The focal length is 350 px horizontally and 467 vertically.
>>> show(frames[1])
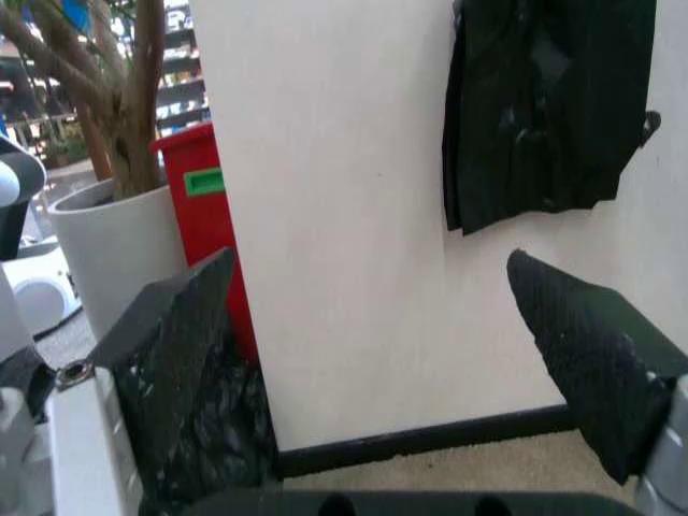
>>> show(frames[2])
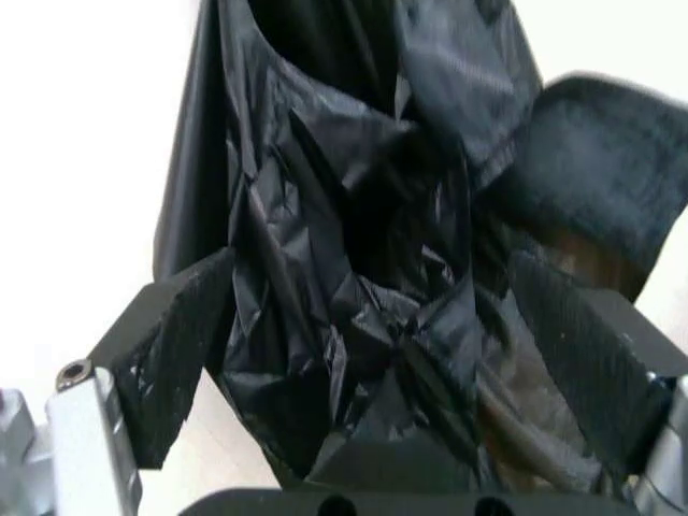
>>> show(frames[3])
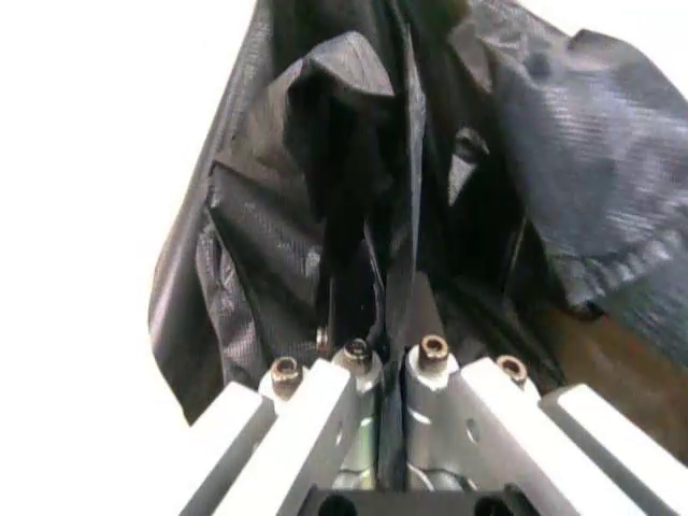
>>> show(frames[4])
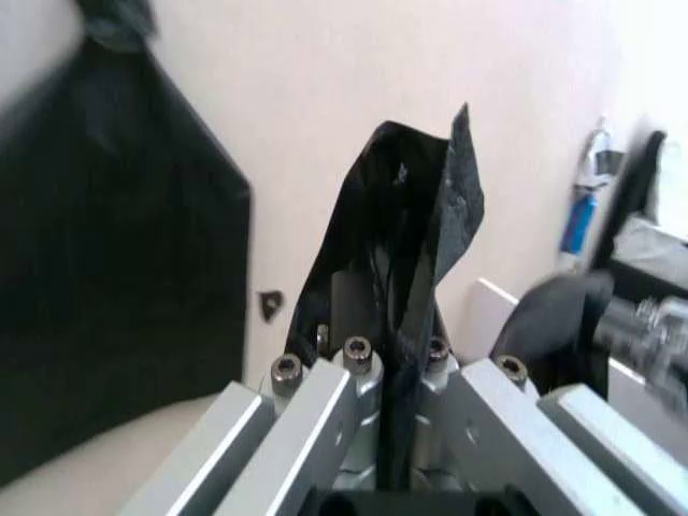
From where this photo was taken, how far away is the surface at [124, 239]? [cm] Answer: It's 36.0 cm away.
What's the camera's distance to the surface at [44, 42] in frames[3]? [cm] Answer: It's about 16.6 cm away.
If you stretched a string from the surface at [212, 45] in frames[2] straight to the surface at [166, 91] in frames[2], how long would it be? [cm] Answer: About 5.7 cm.
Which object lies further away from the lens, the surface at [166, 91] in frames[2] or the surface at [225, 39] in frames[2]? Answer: The surface at [166, 91] in frames[2] lies farther out.
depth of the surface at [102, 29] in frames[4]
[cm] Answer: That's 30.4 cm.
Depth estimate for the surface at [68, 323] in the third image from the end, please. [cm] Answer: It's 23.4 cm away.
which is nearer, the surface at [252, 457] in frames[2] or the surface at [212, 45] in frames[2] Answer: That would be the surface at [212, 45] in frames[2].
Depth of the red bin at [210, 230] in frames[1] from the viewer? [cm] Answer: The camera is 77.8 cm from the red bin at [210, 230] in frames[1].
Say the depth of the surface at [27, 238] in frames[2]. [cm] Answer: 21.2 cm, roughly.
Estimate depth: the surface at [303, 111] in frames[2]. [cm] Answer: Estimated at 17.7 cm.
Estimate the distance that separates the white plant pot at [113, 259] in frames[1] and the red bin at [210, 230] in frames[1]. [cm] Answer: It comes to 25.5 cm.
